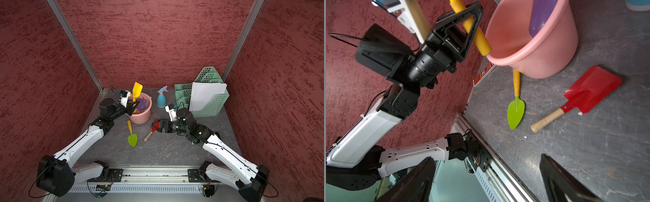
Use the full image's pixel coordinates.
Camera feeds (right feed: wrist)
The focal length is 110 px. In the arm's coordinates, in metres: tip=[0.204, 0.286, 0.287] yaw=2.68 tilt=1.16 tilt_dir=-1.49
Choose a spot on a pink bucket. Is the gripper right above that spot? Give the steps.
Pink bucket: at (545, 57)
Going straight down, the gripper lands at: (579, 159)
Gap right in the picture ~ 0.018 m, ignoring height (the point only appears left of the landing spot because of the viewpoint)
Gap up in the picture ~ 0.195 m
Picture right, in the arm's axes = (cos(yaw), sin(yaw)) = (cos(2.68), sin(2.68)) = (-0.895, 0.445)
Picture up, in the arm's axes = (-sin(yaw), cos(yaw)) = (-0.445, -0.895)
Move = gap right * picture right + gap up * picture up = 0.018 * (-0.895, 0.445) + 0.195 * (-0.445, -0.895) = (-0.103, -0.167) m
Goal = tip + move = (0.204, 0.286) + (-0.103, -0.167) = (0.101, 0.119) m
Distance to move = sqrt((-0.103)**2 + (-0.167)**2) = 0.196 m
Lined up (within 0.02 m)? 0.196 >= 0.02, so no
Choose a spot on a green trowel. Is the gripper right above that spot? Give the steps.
Green trowel: at (515, 111)
Going straight down, the gripper lands at: (579, 159)
Gap right in the picture ~ -0.148 m
Gap up in the picture ~ 0.142 m
Picture right, in the arm's axes = (cos(yaw), sin(yaw)) = (cos(2.68), sin(2.68)) = (-0.895, 0.445)
Picture up, in the arm's axes = (-sin(yaw), cos(yaw)) = (-0.445, -0.895)
Move = gap right * picture right + gap up * picture up = -0.148 * (-0.895, 0.445) + 0.142 * (-0.445, -0.895) = (0.069, -0.193) m
Goal = tip + move = (0.204, 0.286) + (0.069, -0.193) = (0.273, 0.093) m
Distance to move = sqrt(0.069**2 + (-0.193)**2) = 0.205 m
Lined up (within 0.02 m)? 0.205 >= 0.02, so no
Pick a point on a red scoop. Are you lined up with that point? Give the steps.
Red scoop: at (592, 89)
Going straight down, the gripper lands at: (579, 159)
Gap right in the picture ~ 0.065 m
Gap up in the picture ~ 0.139 m
Picture right, in the arm's axes = (cos(yaw), sin(yaw)) = (cos(2.68), sin(2.68)) = (-0.895, 0.445)
Picture up, in the arm's axes = (-sin(yaw), cos(yaw)) = (-0.445, -0.895)
Move = gap right * picture right + gap up * picture up = 0.065 * (-0.895, 0.445) + 0.139 * (-0.445, -0.895) = (-0.120, -0.095) m
Goal = tip + move = (0.204, 0.286) + (-0.120, -0.095) = (0.084, 0.191) m
Distance to move = sqrt((-0.120)**2 + (-0.095)**2) = 0.153 m
Lined up (within 0.02 m)? 0.153 >= 0.02, so no
